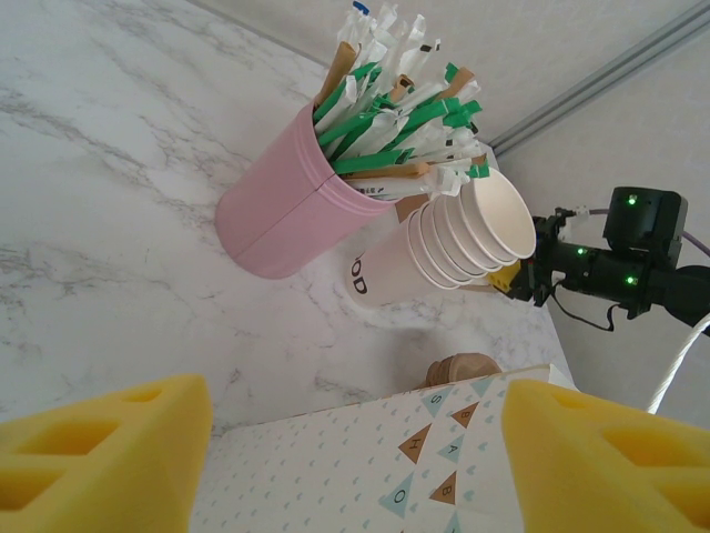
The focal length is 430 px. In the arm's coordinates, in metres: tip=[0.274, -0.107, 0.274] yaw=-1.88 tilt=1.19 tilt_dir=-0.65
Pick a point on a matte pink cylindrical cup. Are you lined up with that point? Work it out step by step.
Matte pink cylindrical cup: at (290, 208)
Where the gripper would land if it went straight down: (87, 477)
Offset right in the image ≈ 0.063 m
Offset up in the image ≈ 0.186 m
Image right, in the arm's axes = (cos(yaw), sin(yaw)) = (cos(-1.88), sin(-1.88)) = (-0.304, -0.953)
Image up, in the arm's axes = (-sin(yaw), cos(yaw)) = (0.953, -0.304)
Move = offset right × image right + offset up × image up = 0.063 × (-0.304, -0.953) + 0.186 × (0.953, -0.304) = (0.158, -0.117) m
New position = tip + move = (0.274, -0.107) + (0.158, -0.117) = (0.432, -0.224) m
Length of the move = √(0.158² + (-0.117)²) = 0.197 m
Lined up (within 0.02 m)? 0.197 ≥ 0.02, so no
